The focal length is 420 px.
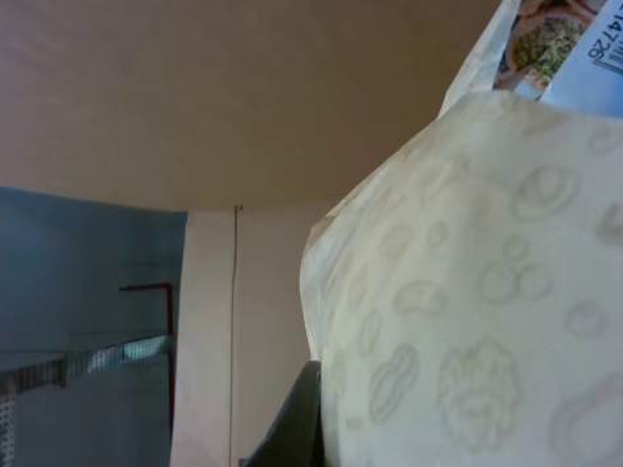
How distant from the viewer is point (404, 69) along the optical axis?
307 mm

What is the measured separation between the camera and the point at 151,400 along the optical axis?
2.554 metres

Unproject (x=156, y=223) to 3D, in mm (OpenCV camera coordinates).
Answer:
(-1130, -72, 3186)

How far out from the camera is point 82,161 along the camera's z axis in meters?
0.505

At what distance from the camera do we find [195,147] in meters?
0.473

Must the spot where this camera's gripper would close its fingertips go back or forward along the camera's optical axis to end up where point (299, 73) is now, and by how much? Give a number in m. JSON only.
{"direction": "forward", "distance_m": 0.214}

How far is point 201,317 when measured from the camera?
98.6cm

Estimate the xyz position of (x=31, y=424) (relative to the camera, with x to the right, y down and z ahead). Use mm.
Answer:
(-1199, 826, 1899)

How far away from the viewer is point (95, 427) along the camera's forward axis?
7.096 feet

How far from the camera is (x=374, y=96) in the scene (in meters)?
0.355

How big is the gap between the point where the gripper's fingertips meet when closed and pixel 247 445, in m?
0.911

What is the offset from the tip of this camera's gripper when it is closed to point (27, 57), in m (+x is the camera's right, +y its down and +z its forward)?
(-0.179, -0.141, 0.173)

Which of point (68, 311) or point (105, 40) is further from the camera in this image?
point (68, 311)

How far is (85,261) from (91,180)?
2.141m

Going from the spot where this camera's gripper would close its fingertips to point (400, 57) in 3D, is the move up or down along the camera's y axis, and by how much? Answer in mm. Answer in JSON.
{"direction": "up", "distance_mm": 157}

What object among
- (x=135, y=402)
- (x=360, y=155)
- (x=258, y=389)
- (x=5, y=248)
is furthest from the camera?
(x=135, y=402)

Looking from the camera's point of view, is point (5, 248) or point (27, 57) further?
point (5, 248)

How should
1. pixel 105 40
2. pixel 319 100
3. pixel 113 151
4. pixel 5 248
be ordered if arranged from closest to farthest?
pixel 105 40 → pixel 319 100 → pixel 113 151 → pixel 5 248

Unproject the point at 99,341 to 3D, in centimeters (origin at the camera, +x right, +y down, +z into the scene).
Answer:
(-115.0, 59.2, 238.0)

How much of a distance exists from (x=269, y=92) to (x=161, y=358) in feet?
8.962

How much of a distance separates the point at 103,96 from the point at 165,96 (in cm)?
4.5

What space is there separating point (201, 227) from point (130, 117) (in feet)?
2.159

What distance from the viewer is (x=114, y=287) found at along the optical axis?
261.1 centimetres

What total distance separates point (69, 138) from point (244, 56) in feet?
0.775

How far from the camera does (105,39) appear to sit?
25.3cm

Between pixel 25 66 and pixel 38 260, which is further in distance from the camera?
pixel 38 260

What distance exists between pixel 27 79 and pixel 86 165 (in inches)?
9.25
